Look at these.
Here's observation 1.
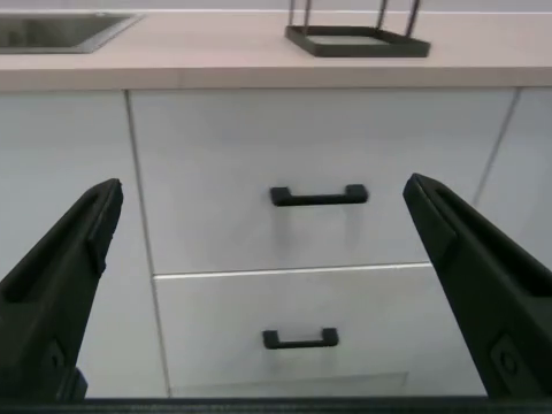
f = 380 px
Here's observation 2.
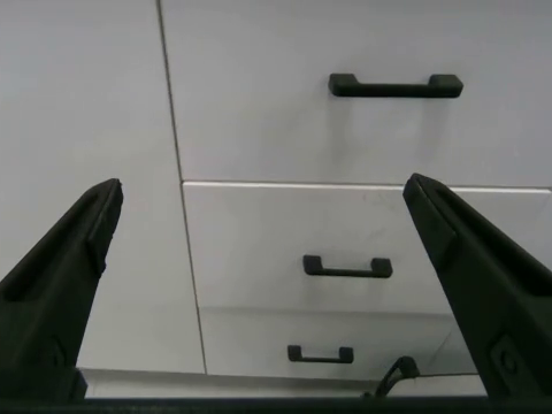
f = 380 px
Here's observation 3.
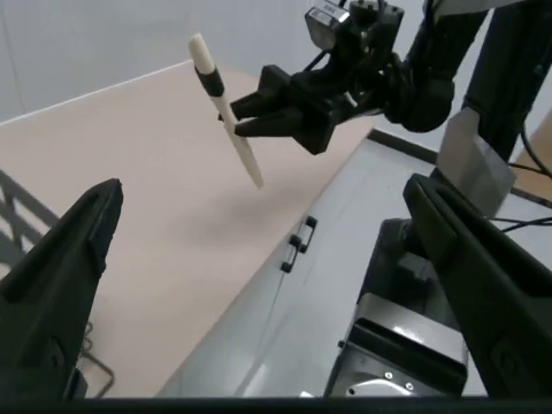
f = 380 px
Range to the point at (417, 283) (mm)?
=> 566
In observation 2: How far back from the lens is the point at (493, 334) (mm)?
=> 92
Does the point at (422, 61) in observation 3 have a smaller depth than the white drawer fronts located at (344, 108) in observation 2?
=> No
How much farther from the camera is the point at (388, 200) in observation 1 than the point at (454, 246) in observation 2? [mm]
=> 322
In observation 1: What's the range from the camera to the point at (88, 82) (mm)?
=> 294
